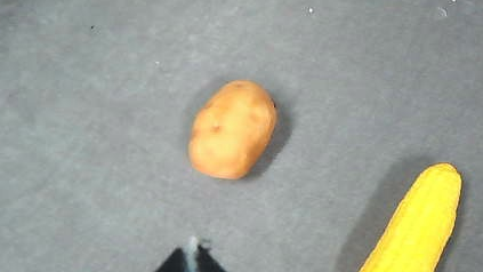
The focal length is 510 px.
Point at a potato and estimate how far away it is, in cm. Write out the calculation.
Pixel: (232, 127)
Opposite edges: (206, 174), (257, 85)
Apparent span = √((257 - 206)² + (174 - 85)²) = 103 px
Actual span ≈ 8.7 cm
Depth = focal length · actual span / apparent span = 510 · 8.7 / 103 = 43.1 cm
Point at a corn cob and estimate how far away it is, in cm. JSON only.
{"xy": [410, 242], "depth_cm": 36.2}
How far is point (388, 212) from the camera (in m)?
0.416
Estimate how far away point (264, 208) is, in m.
0.433
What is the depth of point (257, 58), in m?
0.499
